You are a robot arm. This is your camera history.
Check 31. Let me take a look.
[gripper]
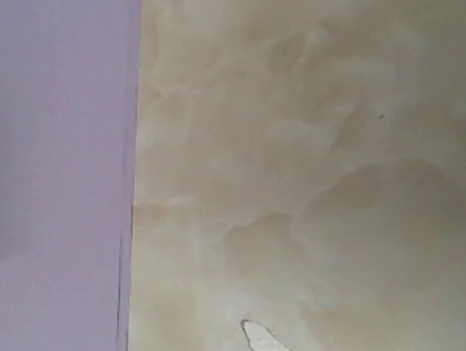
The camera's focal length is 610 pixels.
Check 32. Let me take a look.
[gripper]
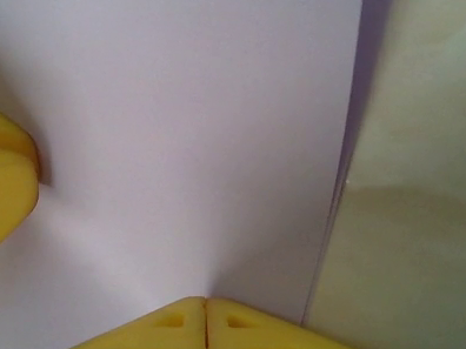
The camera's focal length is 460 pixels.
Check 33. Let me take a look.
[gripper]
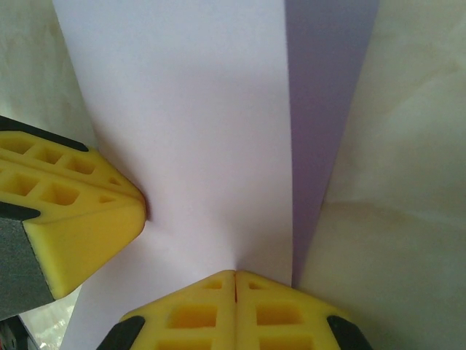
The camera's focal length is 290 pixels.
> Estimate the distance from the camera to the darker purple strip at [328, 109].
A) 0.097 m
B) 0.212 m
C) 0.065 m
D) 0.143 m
C
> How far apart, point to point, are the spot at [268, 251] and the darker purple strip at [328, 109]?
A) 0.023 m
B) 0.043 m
B
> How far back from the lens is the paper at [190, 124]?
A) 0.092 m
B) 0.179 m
A
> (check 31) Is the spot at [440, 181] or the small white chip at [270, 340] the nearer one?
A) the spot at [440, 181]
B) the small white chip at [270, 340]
A
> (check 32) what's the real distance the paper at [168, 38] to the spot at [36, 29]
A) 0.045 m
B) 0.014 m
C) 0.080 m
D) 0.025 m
A
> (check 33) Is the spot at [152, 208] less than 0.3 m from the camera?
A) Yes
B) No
A
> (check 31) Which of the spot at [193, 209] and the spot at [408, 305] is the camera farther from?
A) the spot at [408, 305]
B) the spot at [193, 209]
B
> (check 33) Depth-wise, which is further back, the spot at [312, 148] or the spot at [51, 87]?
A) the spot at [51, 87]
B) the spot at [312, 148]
A
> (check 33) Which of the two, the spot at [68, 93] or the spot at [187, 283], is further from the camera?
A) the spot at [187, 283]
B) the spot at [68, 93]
B
